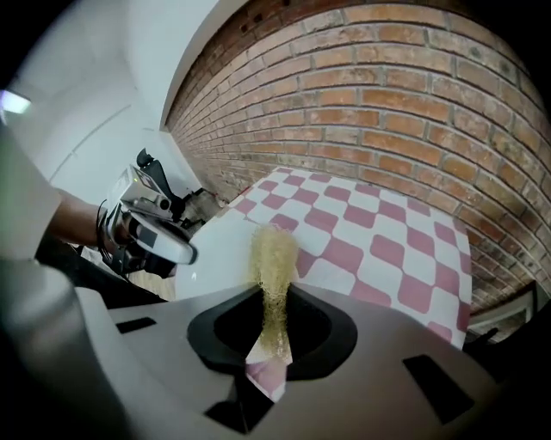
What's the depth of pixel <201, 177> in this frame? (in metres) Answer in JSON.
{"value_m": 1.987}

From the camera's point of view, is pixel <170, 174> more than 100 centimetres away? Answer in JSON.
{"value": true}

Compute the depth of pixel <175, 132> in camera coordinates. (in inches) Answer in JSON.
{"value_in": 56.5}

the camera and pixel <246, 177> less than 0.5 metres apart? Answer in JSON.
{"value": false}

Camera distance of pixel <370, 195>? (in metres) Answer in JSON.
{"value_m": 0.354}

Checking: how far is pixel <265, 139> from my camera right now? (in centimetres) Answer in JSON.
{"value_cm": 57.0}

